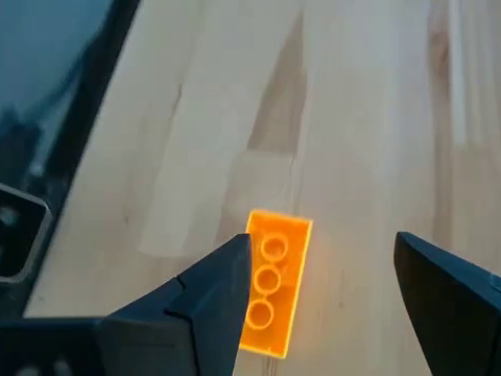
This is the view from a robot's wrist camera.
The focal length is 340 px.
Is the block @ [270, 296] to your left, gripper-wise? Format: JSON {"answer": true}
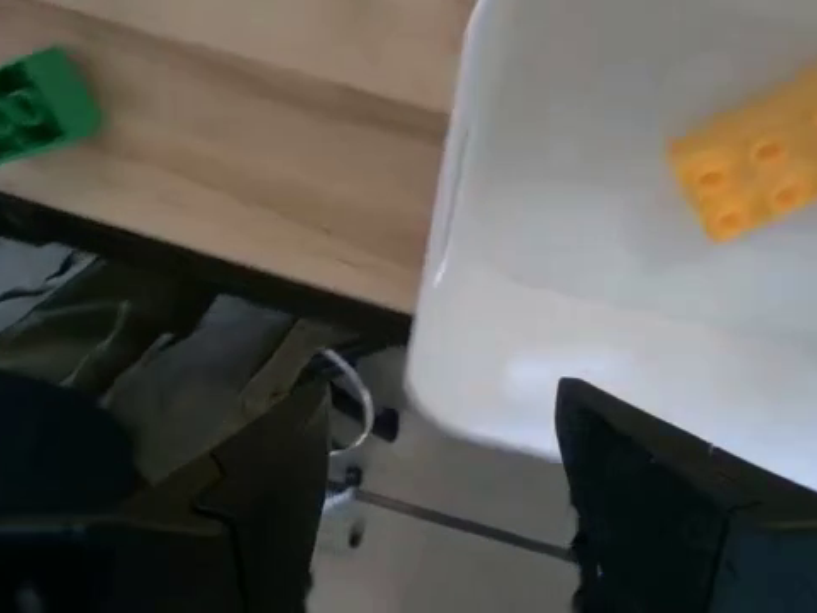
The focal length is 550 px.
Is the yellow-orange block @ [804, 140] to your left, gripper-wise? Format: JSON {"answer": false}
